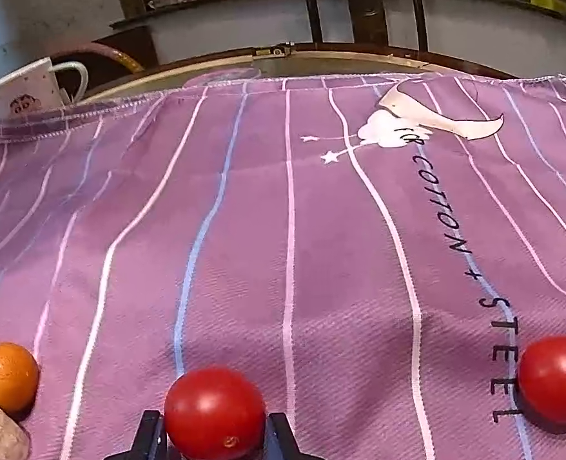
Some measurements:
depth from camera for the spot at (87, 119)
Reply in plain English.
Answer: That's 41.3 centimetres.
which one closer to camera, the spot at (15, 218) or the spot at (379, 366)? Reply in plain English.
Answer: The spot at (379, 366), I think.
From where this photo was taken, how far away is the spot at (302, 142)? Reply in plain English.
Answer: Its depth is about 29.7 centimetres.
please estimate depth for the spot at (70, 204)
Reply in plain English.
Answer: It's about 25.3 centimetres away.
